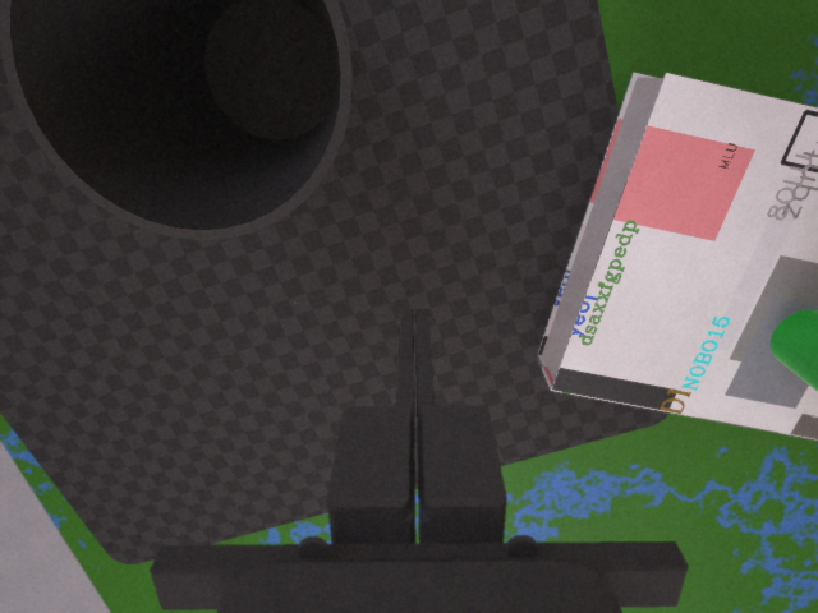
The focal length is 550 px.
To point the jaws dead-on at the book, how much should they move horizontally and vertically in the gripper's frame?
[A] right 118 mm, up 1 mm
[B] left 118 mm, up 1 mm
A
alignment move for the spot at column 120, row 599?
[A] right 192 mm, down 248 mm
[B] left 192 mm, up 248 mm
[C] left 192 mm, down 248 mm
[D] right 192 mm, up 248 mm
C
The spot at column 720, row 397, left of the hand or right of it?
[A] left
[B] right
B
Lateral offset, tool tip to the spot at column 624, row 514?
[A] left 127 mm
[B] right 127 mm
B
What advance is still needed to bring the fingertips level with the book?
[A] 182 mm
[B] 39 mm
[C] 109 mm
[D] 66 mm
D
